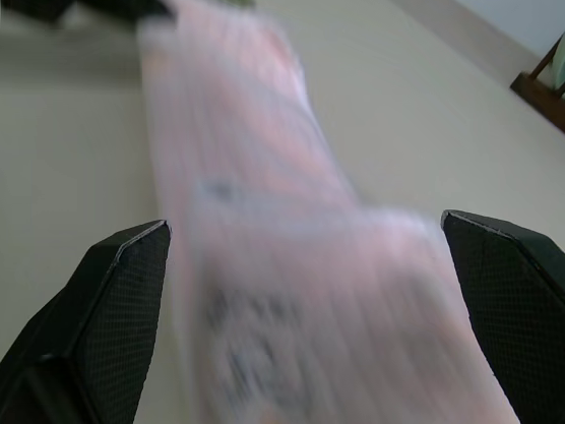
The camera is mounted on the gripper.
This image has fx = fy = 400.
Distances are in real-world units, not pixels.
Can you estimate how far the point at (87, 315) is from the point at (537, 249)?
=> 77 mm
Can you estimate how far the point at (97, 421) is from the point at (555, 63)?
=> 539 mm
Can you estimate how far the point at (506, 299) is from the point at (506, 370)?
=> 14 mm
